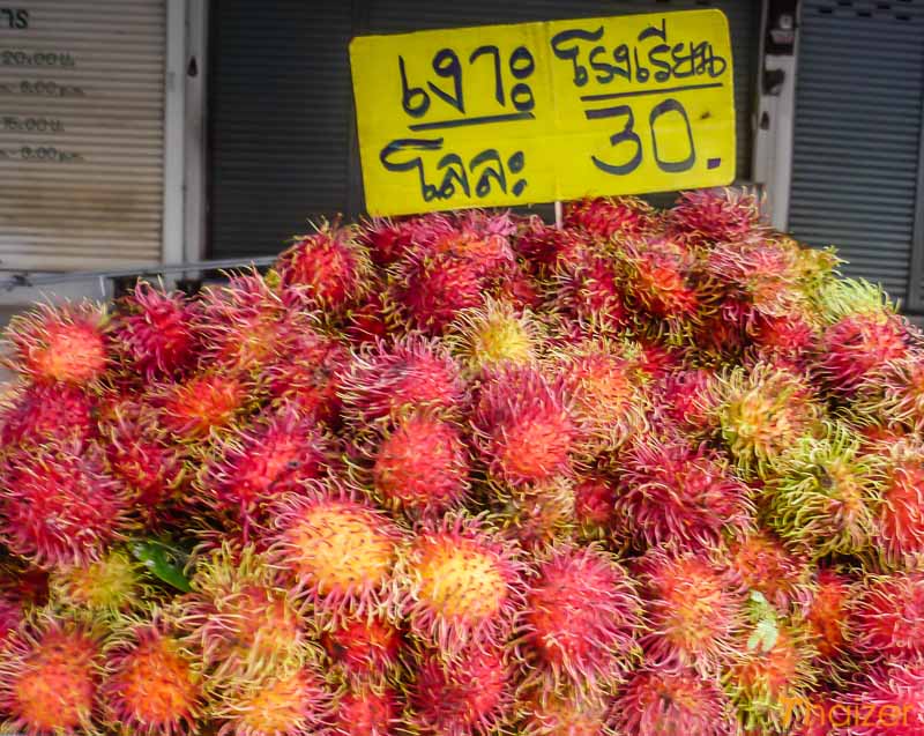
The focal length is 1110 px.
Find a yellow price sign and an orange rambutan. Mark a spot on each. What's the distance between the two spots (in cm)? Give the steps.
Yellow price sign: pixel (544, 110), depth ≈ 75.5 cm
Orange rambutan: pixel (460, 585), depth ≈ 52.9 cm
Gap across the image ≈ 28.4 cm
Depth gap = 75.5 - 52.9 = 22.6 cm
Straight-line distance = √(gap across the image² + depth gap²) = √(28.4² + 22.6²) = 36.3 cm
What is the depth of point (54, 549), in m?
0.556
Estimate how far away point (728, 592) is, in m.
0.569
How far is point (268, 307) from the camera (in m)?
0.611
